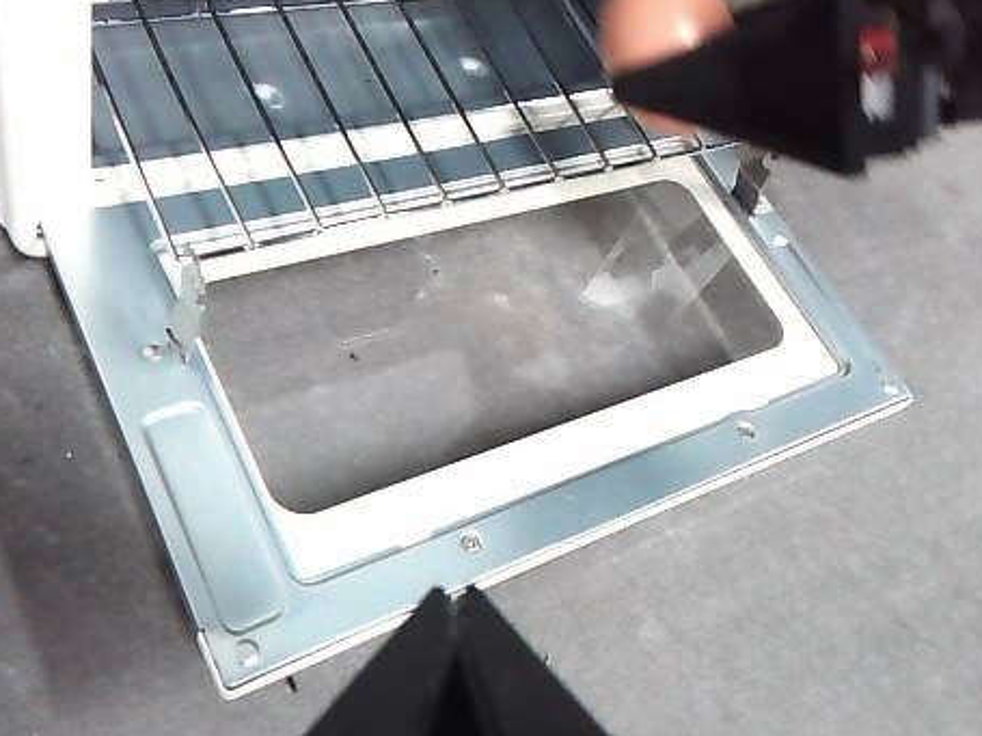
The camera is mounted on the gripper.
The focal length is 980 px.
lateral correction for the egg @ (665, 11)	right: 6.7cm
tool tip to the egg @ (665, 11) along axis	23.8cm
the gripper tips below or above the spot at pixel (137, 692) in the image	above
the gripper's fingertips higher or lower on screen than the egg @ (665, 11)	lower
